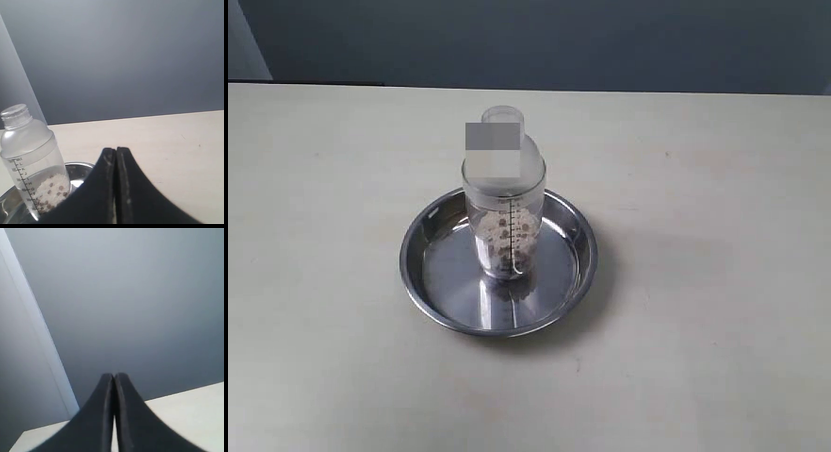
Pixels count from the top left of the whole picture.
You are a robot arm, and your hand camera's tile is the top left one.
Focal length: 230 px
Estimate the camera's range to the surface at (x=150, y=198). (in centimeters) 7.3 cm
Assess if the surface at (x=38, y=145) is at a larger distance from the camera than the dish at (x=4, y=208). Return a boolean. False
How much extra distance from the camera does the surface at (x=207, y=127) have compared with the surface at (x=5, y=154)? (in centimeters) 28.0 cm
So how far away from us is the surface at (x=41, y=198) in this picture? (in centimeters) 35.2 cm
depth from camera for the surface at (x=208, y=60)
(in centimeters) 82.4 cm
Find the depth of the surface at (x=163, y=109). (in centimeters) 98.1 cm
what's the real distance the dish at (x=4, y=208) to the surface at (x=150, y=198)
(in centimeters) 44.6 cm
